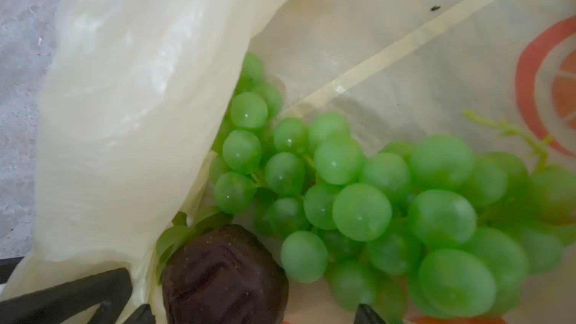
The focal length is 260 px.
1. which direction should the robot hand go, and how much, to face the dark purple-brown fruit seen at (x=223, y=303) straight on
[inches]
Left 0.5in, up 0.1in.
